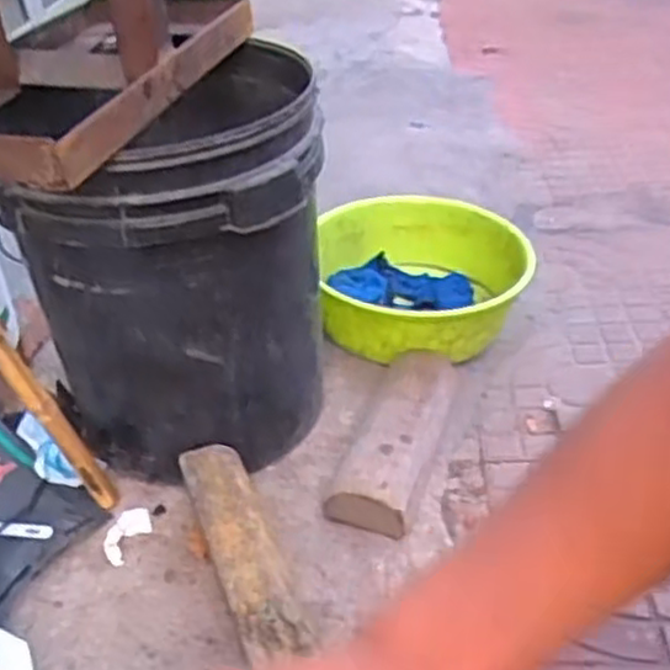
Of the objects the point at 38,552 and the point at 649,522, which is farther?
the point at 38,552

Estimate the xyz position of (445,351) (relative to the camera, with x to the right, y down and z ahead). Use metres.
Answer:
(0.151, 0.023, 1.173)

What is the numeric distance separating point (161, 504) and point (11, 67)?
49.3cm

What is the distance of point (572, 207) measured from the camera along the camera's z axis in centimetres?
171.2

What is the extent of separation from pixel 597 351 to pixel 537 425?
0.217 meters

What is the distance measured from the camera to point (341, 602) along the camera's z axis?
0.864 metres

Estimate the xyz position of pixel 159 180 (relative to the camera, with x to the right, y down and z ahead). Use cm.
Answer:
(-15.5, -13.7, 76.5)

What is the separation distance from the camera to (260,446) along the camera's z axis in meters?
1.003

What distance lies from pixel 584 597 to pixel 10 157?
0.542 m

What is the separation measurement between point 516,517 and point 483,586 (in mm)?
34

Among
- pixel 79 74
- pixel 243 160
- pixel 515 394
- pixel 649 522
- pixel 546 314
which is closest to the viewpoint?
pixel 649 522

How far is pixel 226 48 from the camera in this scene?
0.959m

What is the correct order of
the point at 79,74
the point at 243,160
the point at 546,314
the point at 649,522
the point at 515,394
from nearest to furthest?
1. the point at 649,522
2. the point at 243,160
3. the point at 79,74
4. the point at 515,394
5. the point at 546,314

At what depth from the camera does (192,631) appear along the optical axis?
0.833m

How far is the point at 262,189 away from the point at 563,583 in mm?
526

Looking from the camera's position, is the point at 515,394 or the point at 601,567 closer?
the point at 601,567

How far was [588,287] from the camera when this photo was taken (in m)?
1.442

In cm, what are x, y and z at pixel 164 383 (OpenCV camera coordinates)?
(-18.2, 5.2, 91.1)

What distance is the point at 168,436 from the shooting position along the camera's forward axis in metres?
0.962

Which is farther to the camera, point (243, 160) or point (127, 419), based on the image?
point (127, 419)

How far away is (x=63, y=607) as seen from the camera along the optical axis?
868 millimetres

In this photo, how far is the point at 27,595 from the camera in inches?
34.37

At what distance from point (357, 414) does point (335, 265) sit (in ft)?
1.160
